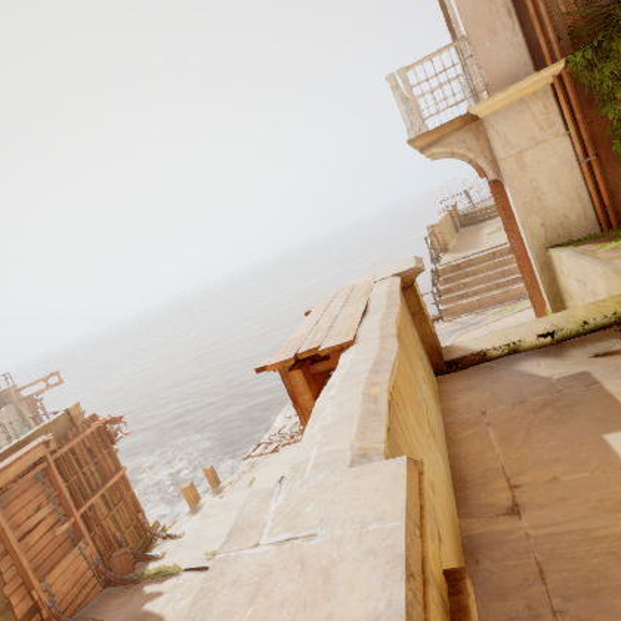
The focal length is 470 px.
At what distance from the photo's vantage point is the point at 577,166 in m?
7.34

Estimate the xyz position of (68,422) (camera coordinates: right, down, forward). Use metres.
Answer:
(-8.01, 3.70, 14.74)

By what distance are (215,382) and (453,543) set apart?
52075 millimetres

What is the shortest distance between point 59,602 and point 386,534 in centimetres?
1481

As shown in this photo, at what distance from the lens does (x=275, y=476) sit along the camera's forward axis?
1913 cm

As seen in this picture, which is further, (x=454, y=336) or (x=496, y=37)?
(x=454, y=336)

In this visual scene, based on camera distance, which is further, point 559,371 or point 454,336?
point 454,336

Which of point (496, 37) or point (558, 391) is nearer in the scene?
point (558, 391)

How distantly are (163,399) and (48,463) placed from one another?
42.8 meters

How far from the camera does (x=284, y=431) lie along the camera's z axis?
2615 centimetres

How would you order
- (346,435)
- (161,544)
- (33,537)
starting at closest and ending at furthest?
(346,435), (33,537), (161,544)

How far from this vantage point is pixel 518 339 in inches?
190

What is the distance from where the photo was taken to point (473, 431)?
12.2 ft

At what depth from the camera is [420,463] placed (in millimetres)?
1366

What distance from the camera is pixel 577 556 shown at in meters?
2.32

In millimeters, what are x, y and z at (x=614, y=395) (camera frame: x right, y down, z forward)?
(2055, 591, 3518)

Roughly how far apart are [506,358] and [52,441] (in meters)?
13.0

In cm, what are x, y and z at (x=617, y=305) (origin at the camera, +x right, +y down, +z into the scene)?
(267, -4, 453)

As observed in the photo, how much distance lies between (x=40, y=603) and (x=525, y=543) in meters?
13.6

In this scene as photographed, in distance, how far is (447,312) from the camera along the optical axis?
14.9 m

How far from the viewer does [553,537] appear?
97.4 inches

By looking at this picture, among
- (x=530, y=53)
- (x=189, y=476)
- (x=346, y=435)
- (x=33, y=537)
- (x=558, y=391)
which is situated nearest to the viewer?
(x=346, y=435)

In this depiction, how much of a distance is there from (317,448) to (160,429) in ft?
145
